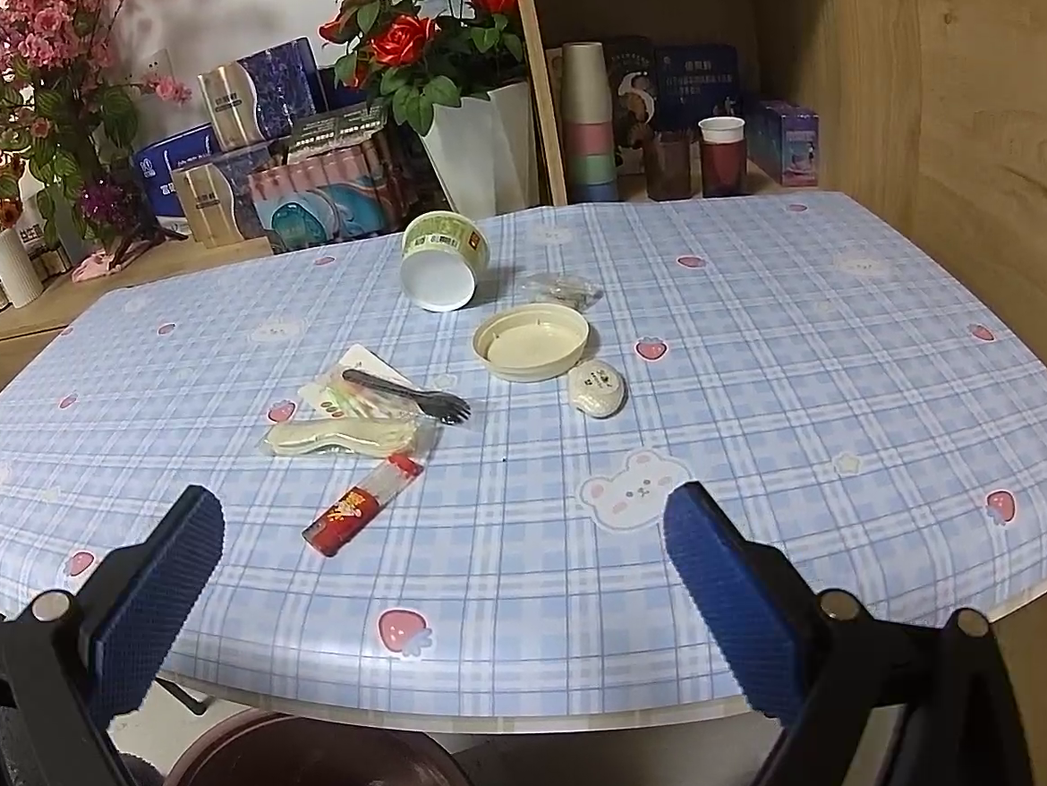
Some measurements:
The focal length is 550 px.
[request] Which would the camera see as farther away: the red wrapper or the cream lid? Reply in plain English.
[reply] Looks like the cream lid.
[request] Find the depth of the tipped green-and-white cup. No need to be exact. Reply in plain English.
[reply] 19 in.
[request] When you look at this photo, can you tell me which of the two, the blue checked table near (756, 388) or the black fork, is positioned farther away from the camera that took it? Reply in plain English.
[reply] The black fork.
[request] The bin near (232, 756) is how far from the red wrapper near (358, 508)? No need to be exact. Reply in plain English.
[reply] It comes to 11 in.
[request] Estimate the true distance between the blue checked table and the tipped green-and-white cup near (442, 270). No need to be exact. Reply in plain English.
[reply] I'd say 11 in.
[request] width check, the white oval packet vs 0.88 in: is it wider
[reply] Yes.
